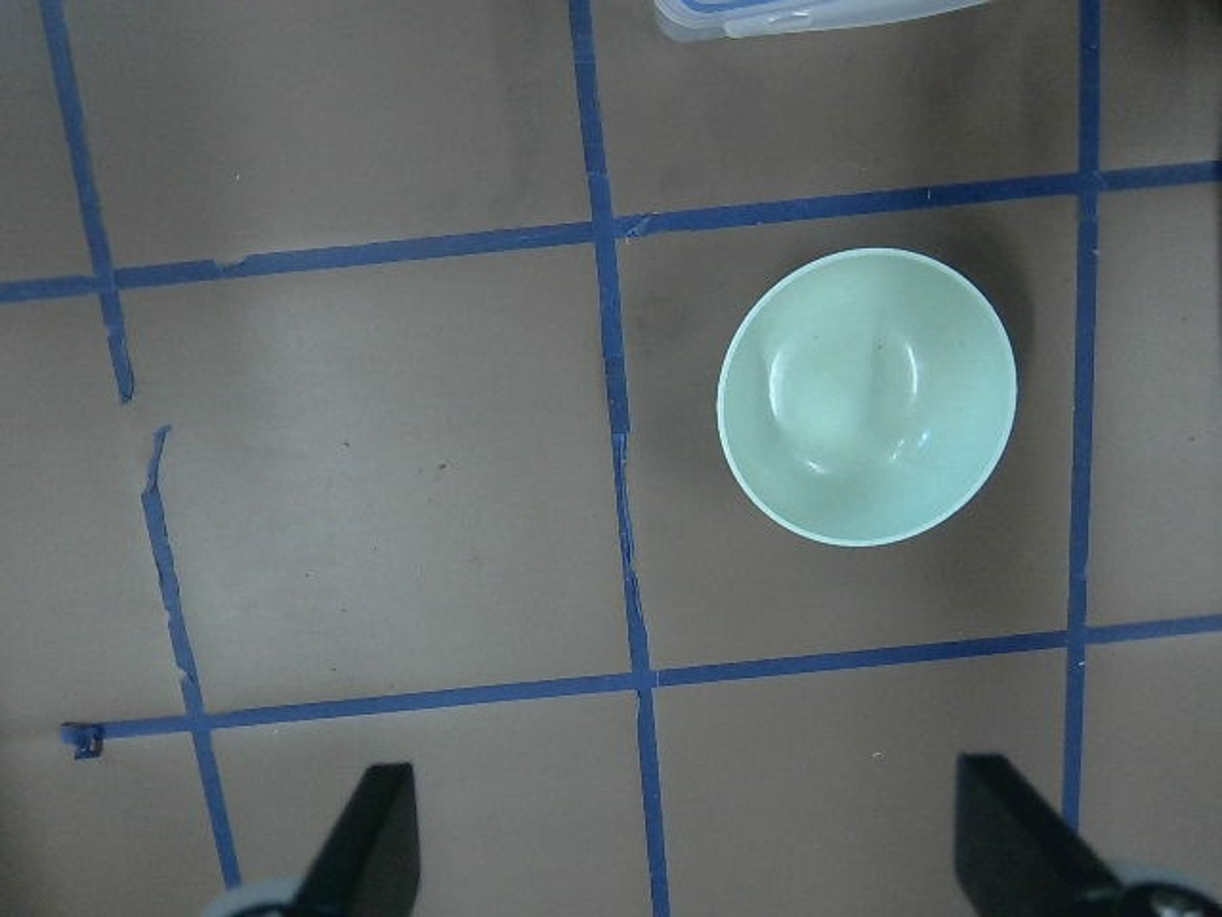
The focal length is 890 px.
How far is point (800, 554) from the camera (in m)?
0.476
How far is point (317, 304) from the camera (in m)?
0.442
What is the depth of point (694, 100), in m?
0.424
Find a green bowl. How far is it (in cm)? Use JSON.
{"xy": [867, 390], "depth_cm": 45.2}
